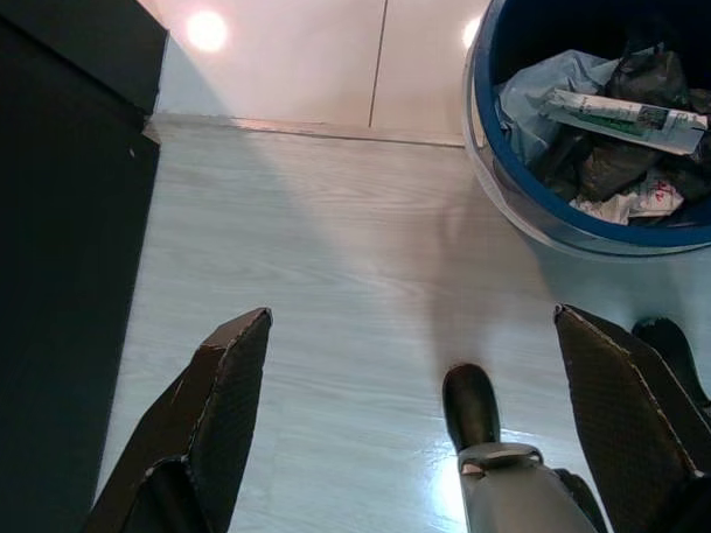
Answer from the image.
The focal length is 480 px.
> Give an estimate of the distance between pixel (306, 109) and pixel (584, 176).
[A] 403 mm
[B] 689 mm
A
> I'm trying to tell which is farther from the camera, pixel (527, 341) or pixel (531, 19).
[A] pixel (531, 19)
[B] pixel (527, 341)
B
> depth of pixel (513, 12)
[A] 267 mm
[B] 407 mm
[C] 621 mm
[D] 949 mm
B
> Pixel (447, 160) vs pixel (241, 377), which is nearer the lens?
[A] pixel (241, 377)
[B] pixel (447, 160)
A
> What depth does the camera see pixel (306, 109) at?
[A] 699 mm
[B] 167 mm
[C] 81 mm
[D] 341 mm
A
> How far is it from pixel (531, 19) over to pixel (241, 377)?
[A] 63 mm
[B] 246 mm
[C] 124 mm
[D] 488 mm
D
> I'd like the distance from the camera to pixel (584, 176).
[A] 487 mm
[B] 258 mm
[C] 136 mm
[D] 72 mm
A
